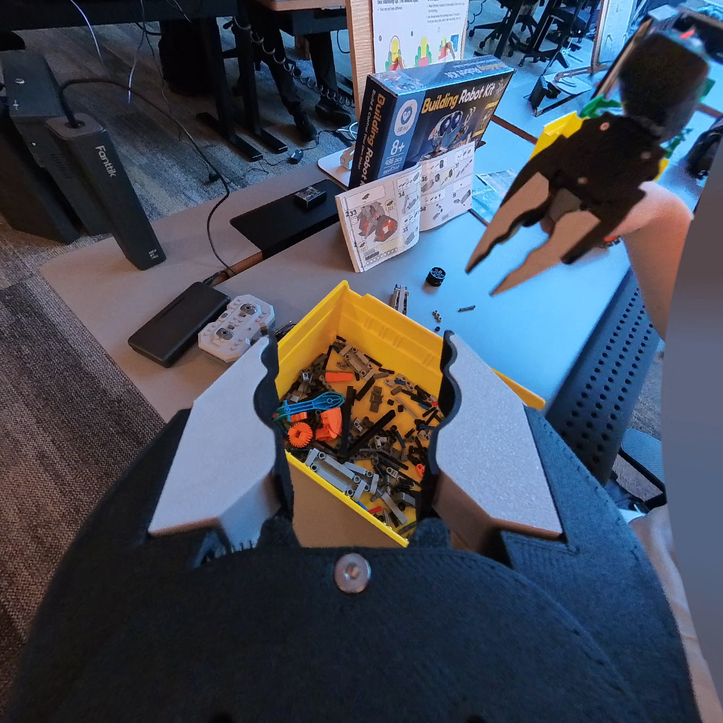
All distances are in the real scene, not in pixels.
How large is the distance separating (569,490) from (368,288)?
483 millimetres

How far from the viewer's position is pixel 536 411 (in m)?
0.088

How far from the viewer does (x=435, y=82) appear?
442 mm

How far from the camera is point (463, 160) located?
24.15 inches

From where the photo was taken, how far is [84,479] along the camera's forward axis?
907 mm

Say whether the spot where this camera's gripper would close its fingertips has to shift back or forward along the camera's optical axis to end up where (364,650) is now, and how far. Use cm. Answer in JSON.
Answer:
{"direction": "back", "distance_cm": 11.1}

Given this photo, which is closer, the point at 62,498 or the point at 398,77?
the point at 398,77

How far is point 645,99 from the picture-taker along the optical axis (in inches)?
7.67

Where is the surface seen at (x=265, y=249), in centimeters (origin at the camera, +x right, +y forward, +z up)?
(-16.7, 52.7, 19.4)

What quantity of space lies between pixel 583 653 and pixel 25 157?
1.784 meters

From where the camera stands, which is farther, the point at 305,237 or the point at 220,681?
the point at 305,237

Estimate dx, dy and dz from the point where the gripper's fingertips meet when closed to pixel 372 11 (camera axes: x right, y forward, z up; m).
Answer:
(0.016, 0.272, 0.475)

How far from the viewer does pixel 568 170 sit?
263mm

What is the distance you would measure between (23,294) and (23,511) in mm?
828

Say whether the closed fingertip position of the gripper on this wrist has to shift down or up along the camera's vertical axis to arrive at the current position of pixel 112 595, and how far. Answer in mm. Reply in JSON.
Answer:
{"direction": "down", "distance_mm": 54}

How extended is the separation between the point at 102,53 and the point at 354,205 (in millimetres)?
3162

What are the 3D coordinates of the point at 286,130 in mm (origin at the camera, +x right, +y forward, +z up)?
(-516, 2085, 1586)

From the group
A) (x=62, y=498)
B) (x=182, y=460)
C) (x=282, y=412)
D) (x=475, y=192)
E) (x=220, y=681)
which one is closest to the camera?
(x=220, y=681)

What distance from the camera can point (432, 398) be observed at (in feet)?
1.401

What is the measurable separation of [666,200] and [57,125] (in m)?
0.612

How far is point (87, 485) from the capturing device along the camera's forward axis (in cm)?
90.0

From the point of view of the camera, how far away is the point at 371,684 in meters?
0.039

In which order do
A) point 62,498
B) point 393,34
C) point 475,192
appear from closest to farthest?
1. point 393,34
2. point 475,192
3. point 62,498

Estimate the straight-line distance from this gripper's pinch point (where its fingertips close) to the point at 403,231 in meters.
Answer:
0.465

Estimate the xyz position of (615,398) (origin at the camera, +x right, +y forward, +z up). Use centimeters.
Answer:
(39.2, 46.8, -5.7)

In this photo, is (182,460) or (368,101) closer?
(182,460)

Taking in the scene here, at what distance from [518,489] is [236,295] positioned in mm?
479
